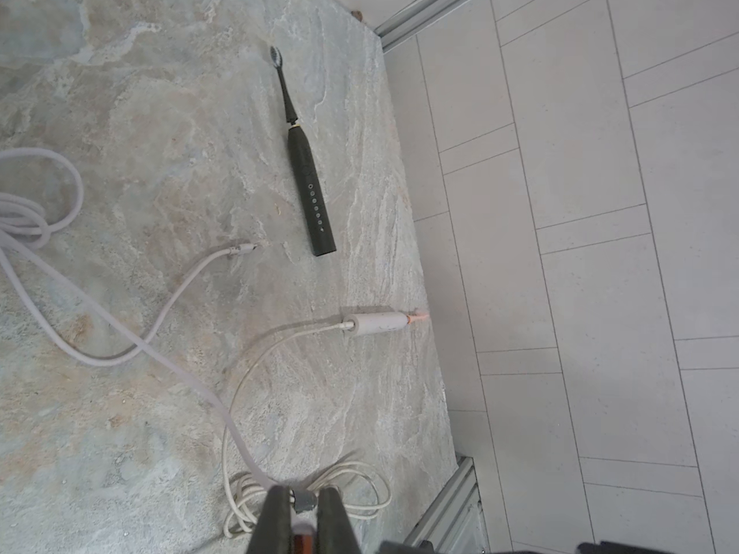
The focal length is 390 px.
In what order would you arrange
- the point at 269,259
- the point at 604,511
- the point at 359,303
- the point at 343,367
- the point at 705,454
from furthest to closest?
the point at 604,511 → the point at 705,454 → the point at 359,303 → the point at 343,367 → the point at 269,259

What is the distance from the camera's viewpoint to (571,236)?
0.608 m

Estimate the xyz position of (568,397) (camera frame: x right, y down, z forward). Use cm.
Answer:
(29.1, 16.9, 63.3)

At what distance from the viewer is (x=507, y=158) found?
63.4cm

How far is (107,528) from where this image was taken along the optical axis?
0.699 feet

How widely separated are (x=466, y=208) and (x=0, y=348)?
620mm

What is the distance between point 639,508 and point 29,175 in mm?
786

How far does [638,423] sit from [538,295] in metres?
0.201

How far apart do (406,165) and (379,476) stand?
1.571 feet

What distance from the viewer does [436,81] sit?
0.671m

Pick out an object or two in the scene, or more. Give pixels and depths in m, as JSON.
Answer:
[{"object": "small connector", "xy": [246, 247], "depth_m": 0.339}, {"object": "electric toothbrush", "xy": [312, 198], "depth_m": 0.413}]

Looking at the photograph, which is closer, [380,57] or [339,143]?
[339,143]

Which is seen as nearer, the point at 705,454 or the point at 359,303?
the point at 359,303

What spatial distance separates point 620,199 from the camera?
57.9 centimetres

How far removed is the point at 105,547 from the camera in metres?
0.211

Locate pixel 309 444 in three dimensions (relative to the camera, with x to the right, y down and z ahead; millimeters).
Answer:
(-61, 155, 375)

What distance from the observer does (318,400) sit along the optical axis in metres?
0.395

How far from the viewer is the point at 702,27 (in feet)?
1.721
